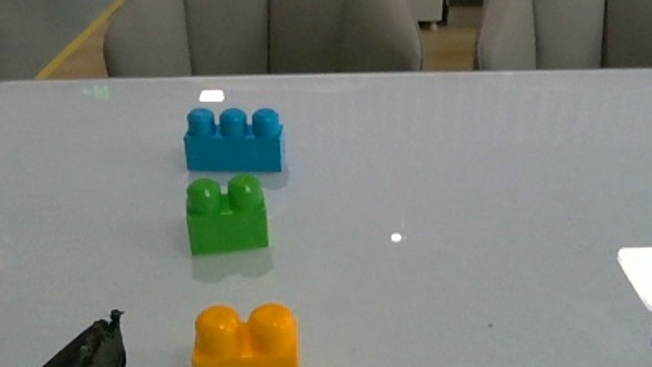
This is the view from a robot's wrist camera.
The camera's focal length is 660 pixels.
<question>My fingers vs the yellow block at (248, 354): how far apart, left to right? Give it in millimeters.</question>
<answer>Just about 46 millimeters left.</answer>
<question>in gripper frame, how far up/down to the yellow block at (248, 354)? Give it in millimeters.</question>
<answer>Shift 214 millimeters down.</answer>
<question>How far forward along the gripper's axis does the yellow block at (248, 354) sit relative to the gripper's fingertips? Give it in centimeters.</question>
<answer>Estimated 20 centimeters.</answer>
